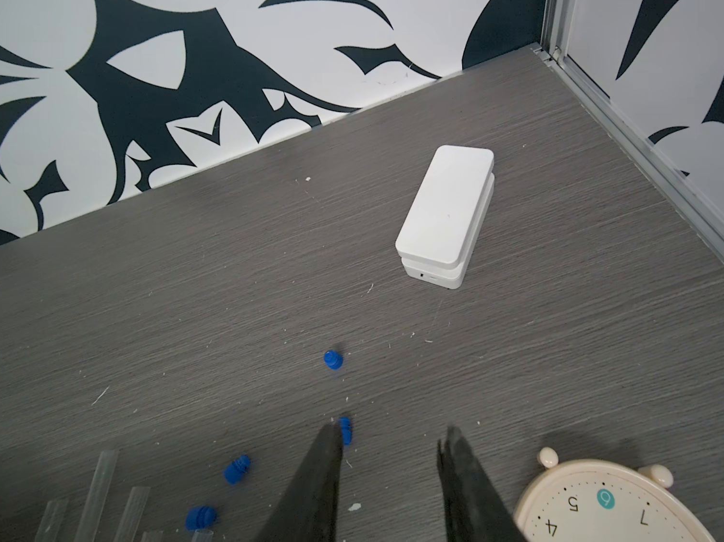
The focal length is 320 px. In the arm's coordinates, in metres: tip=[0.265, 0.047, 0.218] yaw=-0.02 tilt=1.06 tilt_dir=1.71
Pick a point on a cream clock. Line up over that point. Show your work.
Cream clock: pixel (595, 500)
Going straight down, the gripper lands at: (473, 467)
Error right in the image: about 0.082 m
Error up in the image: about -0.018 m
Image right, in the arm's axes = (cos(yaw), sin(yaw)) = (cos(-0.02), sin(-0.02)) = (1.000, -0.020)
Image up, in the arm's axes = (-sin(yaw), cos(yaw)) = (0.020, 1.000)
Move = error right * image right + error up * image up = 0.082 * (1.000, -0.020) + (-0.018) * (0.020, 1.000) = (0.082, -0.020) m
Goal = tip + move = (0.265, 0.047) + (0.082, -0.020) = (0.347, 0.027) m
Distance to move = sqrt(0.082^2 + (-0.020)^2) = 0.084 m
Lined up before moving (within 0.02 m)? 0.084 >= 0.02, so no
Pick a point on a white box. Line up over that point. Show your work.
White box: pixel (438, 234)
Going straight down, the gripper lands at: (473, 467)
Error right in the image: about -0.009 m
Error up in the image: about 0.184 m
Image right, in the arm's axes = (cos(yaw), sin(yaw)) = (cos(-0.02), sin(-0.02)) = (1.000, -0.020)
Image up, in the arm's axes = (-sin(yaw), cos(yaw)) = (0.020, 1.000)
Move = error right * image right + error up * image up = -0.009 * (1.000, -0.020) + 0.184 * (0.020, 1.000) = (-0.005, 0.184) m
Goal = tip + move = (0.265, 0.047) + (-0.005, 0.184) = (0.260, 0.231) m
Distance to move = sqrt((-0.005)^2 + 0.184^2) = 0.184 m
Lined up before moving (within 0.02 m)? 0.184 >= 0.02, so no
